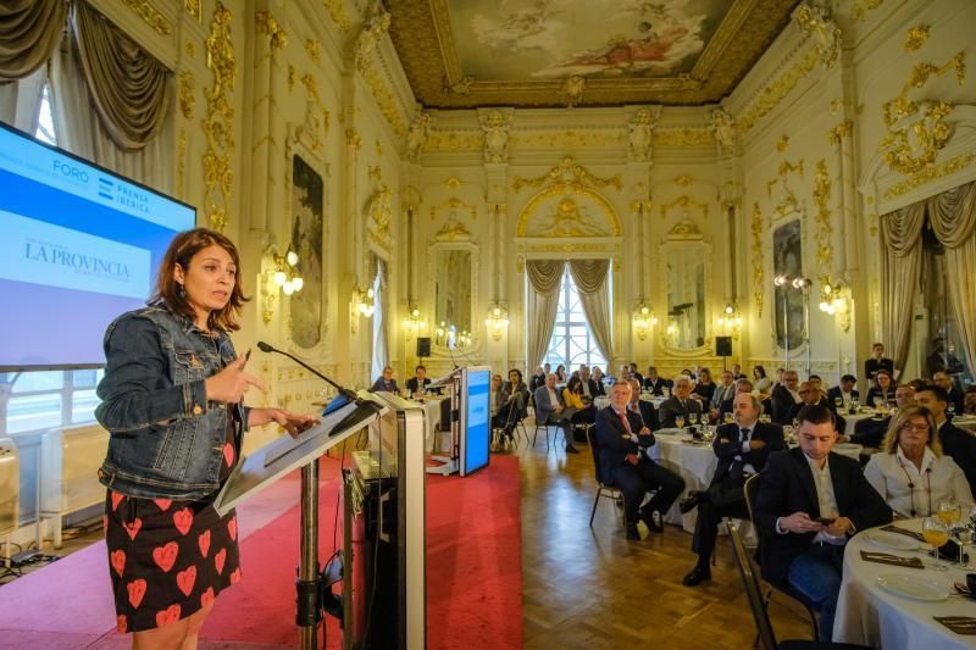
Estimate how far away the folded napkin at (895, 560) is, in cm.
199.5
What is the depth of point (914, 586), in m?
1.724
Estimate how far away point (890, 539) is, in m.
2.201
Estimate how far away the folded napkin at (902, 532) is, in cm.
233.0
